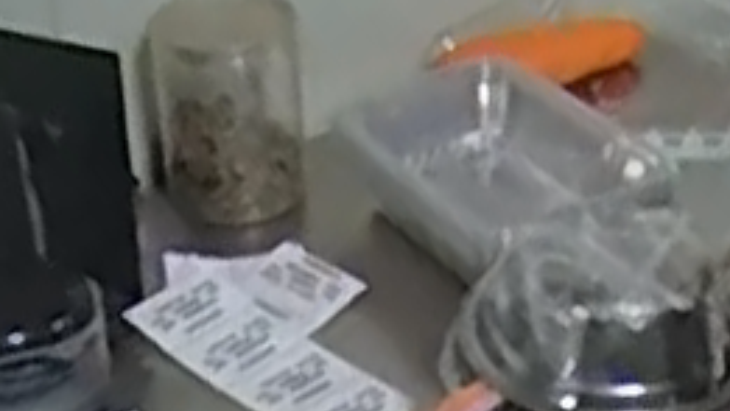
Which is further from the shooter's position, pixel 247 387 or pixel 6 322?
pixel 247 387

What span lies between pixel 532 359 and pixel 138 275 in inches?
9.55

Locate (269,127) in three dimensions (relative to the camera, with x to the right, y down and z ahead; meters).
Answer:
(-0.058, -0.048, 1.054)

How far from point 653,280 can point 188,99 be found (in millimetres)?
364

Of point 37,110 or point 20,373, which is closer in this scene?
point 20,373

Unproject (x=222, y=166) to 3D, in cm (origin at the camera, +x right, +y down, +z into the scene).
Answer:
(-8.4, -2.3, 101.8)

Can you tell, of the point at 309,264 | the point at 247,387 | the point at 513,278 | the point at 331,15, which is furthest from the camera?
the point at 331,15

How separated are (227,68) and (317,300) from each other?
0.14 metres

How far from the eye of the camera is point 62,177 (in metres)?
0.91

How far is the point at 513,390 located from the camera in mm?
821

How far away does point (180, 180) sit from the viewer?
1.03 metres

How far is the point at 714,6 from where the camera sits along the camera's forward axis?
1268 millimetres

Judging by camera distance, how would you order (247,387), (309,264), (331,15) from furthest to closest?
1. (331,15)
2. (309,264)
3. (247,387)

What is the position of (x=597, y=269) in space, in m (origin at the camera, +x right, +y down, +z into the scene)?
(0.100, 0.028, 0.764)

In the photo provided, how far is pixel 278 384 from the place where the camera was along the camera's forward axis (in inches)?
34.73

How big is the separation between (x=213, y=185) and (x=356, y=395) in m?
0.20

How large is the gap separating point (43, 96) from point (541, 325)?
0.32m

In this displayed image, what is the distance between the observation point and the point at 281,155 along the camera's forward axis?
102.8 centimetres

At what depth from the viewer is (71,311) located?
804 mm

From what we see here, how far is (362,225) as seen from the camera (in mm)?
1037

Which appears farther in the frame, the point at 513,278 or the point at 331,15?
the point at 331,15

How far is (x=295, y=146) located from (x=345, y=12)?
19.80 inches

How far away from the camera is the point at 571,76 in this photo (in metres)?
1.16
